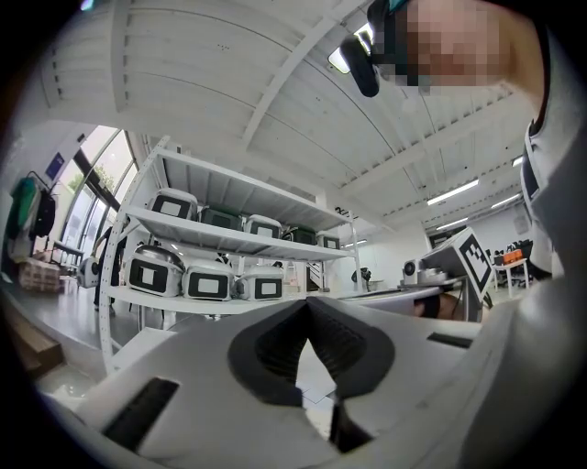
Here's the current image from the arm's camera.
Operator: How far apart are the spot at column 381, row 175 and the spot at column 397, row 166 in real space, point to point, in meters? Just the number.
Robot: 0.30
Operator: Please determine whether the spot at column 397, row 166 is closer to the camera than the spot at column 184, row 299. Return a boolean.
Robot: false
Operator: How far back from the lens is the spot at column 363, row 148, in meters? Just the number.
Robot: 1.68
